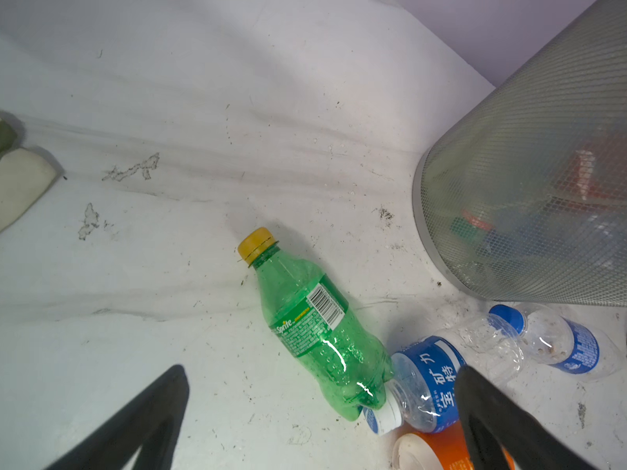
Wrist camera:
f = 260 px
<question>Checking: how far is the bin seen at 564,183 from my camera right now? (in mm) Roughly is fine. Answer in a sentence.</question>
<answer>I'd say 171 mm.</answer>
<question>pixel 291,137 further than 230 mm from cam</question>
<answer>yes</answer>
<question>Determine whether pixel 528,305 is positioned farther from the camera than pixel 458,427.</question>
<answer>yes</answer>
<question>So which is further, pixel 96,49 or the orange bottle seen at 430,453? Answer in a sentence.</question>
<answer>My answer is pixel 96,49.</answer>
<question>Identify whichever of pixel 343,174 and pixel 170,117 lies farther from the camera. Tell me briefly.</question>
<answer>Looks like pixel 343,174.</answer>
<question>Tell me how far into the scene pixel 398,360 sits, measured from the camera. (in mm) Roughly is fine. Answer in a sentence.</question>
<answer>It's roughly 234 mm from the lens.</answer>
